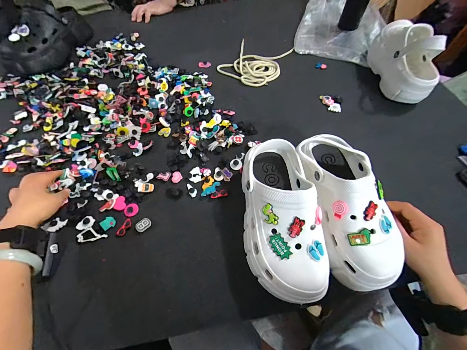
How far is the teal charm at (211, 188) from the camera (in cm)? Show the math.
Opposite edges: (201, 196), (220, 183)
Actual size ~ 4.6 cm
Size in pixels = sqrt((220 - 201)**2 + (196 - 183)**2) = 23 px
Focal length ~ 210 px
Depth = focal length * actual size / size in pixels = 210 * 4.6 / 23 = 42.0 cm
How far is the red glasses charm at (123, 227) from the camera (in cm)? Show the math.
Opposite edges: (130, 219), (117, 236)
Actual size ~ 3.9 cm
Size in pixels = sqrt((130 - 117)**2 + (236 - 219)**2) = 21 px
Depth = focal length * actual size / size in pixels = 210 * 3.9 / 21 = 39.0 cm
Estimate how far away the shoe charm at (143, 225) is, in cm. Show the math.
Opposite edges: (135, 230), (150, 220)
Actual size ~ 3.3 cm
Size in pixels = sqrt((150 - 135)**2 + (230 - 220)**2) = 18 px
Depth = focal length * actual size / size in pixels = 210 * 3.3 / 18 = 38.5 cm
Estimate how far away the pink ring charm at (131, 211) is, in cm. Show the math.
Opposite edges: (123, 210), (138, 210)
Actual size ~ 2.8 cm
Size in pixels = 138 - 123 = 15 px
Depth = focal length * actual size / size in pixels = 210 * 2.8 / 15 = 39.2 cm
